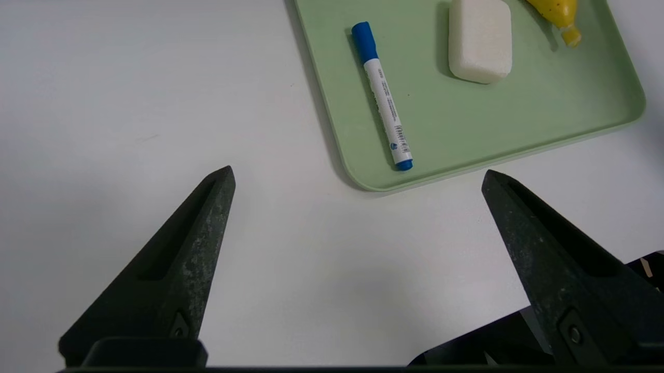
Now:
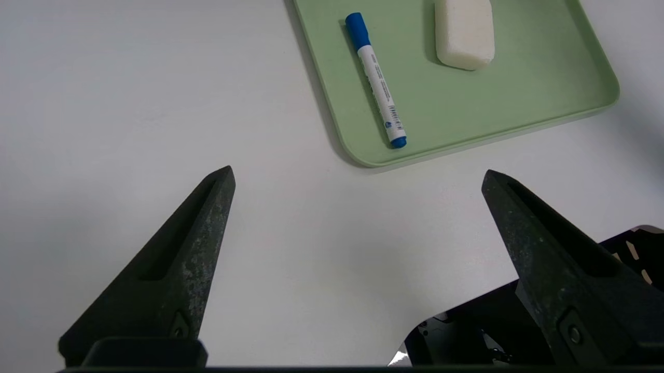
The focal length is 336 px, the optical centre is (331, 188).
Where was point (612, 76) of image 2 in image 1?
[640, 89]
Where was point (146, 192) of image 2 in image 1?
[139, 216]
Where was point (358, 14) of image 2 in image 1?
[365, 24]
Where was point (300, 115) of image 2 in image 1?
[300, 134]
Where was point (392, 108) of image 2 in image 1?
[398, 128]
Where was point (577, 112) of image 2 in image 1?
[598, 128]
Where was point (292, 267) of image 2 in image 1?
[288, 295]
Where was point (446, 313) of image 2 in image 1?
[446, 344]
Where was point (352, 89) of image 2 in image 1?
[357, 105]
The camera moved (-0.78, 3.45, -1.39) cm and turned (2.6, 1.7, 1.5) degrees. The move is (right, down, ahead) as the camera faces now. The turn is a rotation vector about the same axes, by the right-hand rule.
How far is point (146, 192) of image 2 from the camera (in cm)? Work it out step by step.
Match in image 1: (139, 216)
Lens distortion: small
Without the rotation = (139, 216) rotated by (-2.6, -1.7, -1.5) degrees = (126, 237)
Disparity in y = 237 − 192 = 45 px
Pixels from centre = 237 − 188 = 49 px
Depth = (focal length × move down − pixels from centre × move ahead) ÷ disparity = (336 × 3.45 − 49 × (-1.39)) ÷ 45 = (1159.2 − (-68.11)) ÷ 45 = 1227.31 ÷ 45 = 27.3 cm
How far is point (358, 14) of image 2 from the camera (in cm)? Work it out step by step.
Match in image 1: (365, 24)
Lens distortion: small
Without the rotation = (365, 24) rotated by (-2.6, -1.7, -1.5) degrees = (350, 42)
Disparity in y = 42 − 14 = 28 px
Pixels from centre = 42 − 188 = -146 px
Depth = (focal length × move down − pixels from centre × move ahead) ÷ disparity = (336 × 3.45 − (-146) × (-1.39)) ÷ 28 = (1159.2 − 202.94) ÷ 28 = 956.26 ÷ 28 = 34.2 cm
